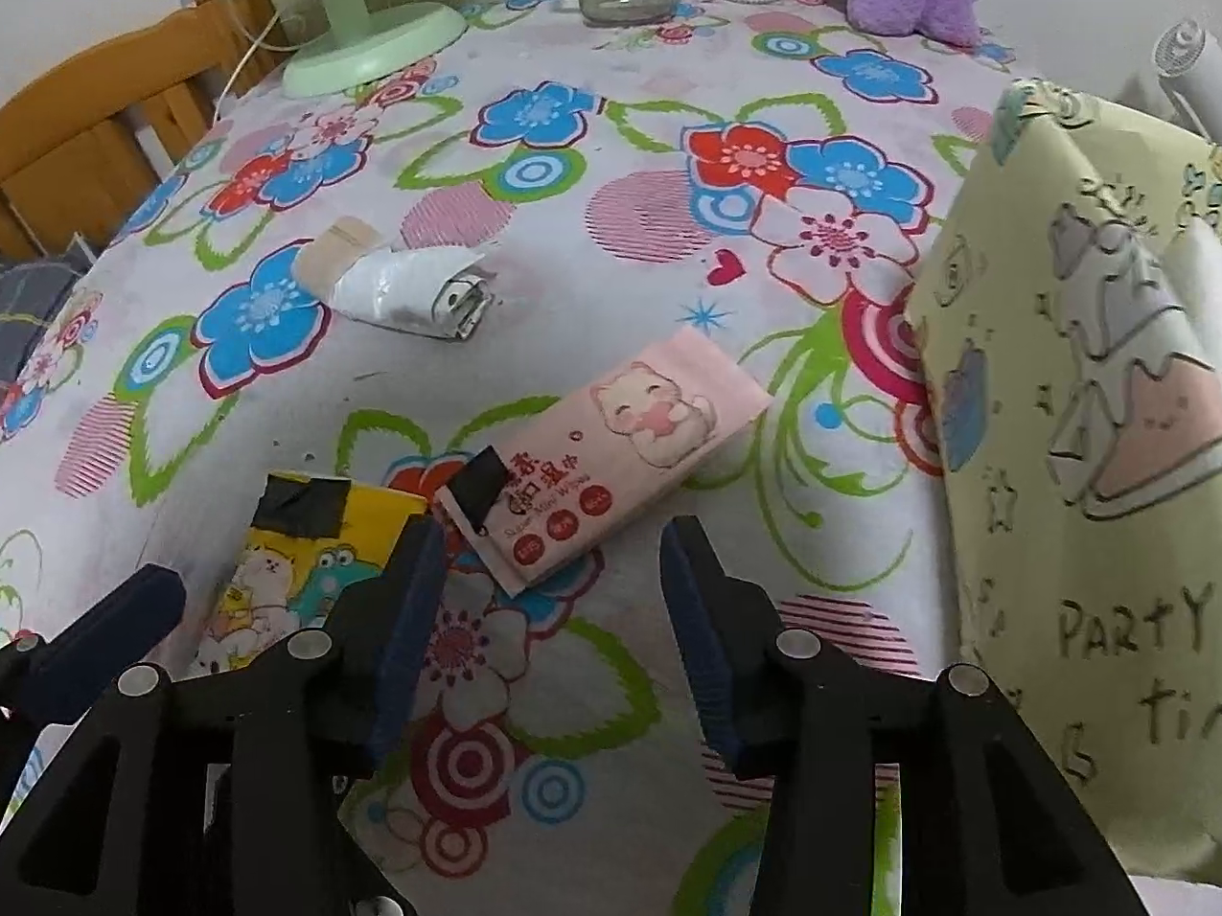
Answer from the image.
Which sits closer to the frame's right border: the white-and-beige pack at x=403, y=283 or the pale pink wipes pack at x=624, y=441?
the pale pink wipes pack
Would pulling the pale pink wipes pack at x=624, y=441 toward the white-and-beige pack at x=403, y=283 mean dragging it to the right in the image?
no
